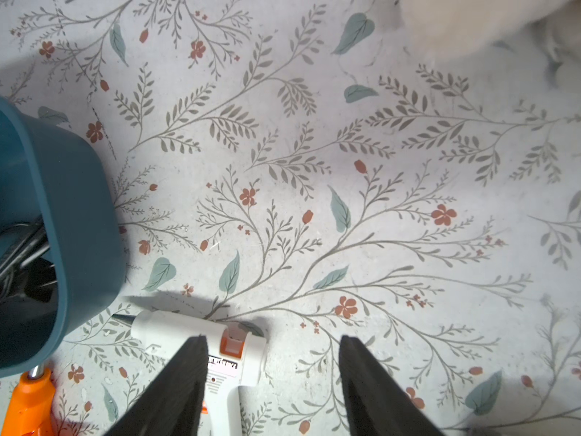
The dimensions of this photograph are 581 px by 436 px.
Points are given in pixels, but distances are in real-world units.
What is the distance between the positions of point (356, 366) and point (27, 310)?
0.288 meters

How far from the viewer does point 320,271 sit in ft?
0.611

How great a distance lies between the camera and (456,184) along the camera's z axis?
176 millimetres

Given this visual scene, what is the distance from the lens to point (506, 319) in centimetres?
17.8

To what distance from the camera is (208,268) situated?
0.193m

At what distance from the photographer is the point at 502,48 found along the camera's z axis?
0.554 ft

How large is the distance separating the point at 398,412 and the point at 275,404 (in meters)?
0.166

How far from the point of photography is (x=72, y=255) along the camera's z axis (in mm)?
137

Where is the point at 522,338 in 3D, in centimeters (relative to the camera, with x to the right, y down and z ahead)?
(15.5, 7.6, 17.8)

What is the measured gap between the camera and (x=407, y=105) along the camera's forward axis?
0.575 ft

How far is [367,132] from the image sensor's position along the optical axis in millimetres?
178

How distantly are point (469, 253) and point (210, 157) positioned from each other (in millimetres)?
197

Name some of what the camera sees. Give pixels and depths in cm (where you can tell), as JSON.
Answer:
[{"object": "counter", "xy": [378, 189], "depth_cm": 18.0}, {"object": "white glue gun", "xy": [190, 332]}]

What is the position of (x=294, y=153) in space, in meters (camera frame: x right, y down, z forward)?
(0.002, -0.045, 0.183)

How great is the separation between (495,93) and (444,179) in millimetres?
60
